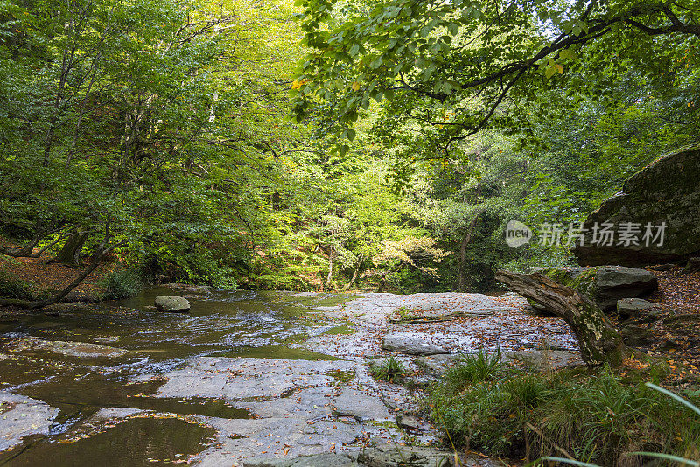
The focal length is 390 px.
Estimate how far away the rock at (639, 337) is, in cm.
498.4
